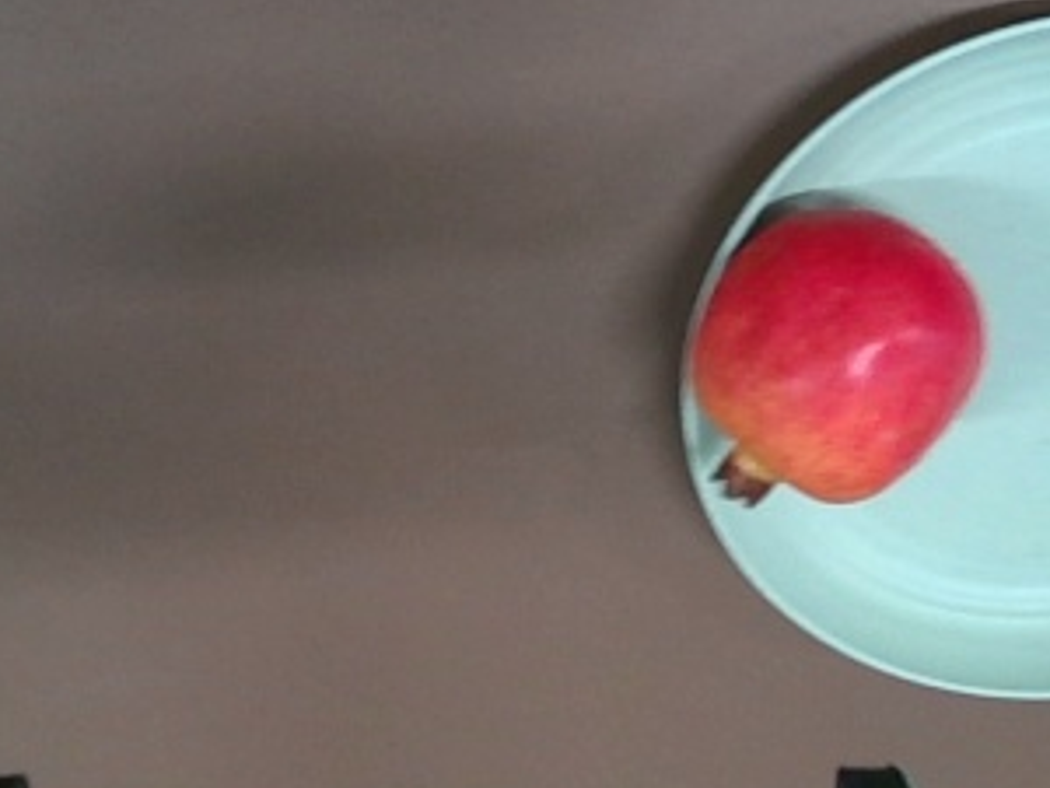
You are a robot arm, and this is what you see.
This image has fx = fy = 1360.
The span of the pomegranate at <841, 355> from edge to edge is 7.5 cm.
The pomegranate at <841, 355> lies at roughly 33.9 cm from the camera.
